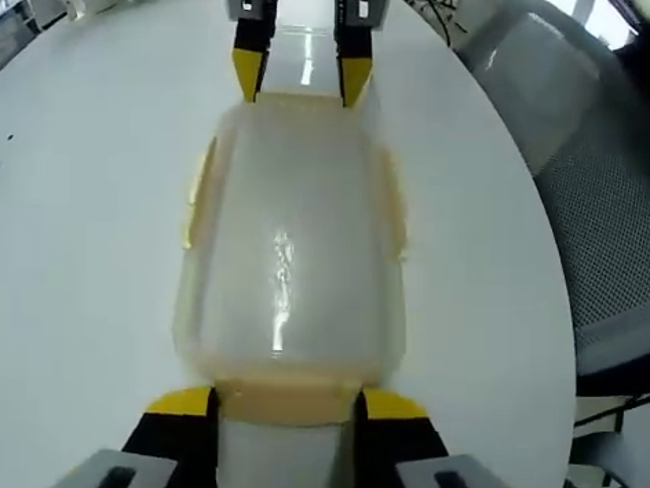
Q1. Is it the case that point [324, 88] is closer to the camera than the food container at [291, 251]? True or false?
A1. false

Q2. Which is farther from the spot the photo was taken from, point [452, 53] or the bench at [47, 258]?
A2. point [452, 53]

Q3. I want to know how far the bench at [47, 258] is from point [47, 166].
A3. 10.9cm

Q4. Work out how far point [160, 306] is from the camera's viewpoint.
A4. 13.4cm

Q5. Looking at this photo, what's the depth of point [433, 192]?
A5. 19.0cm

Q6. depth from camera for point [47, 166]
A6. 16.9cm

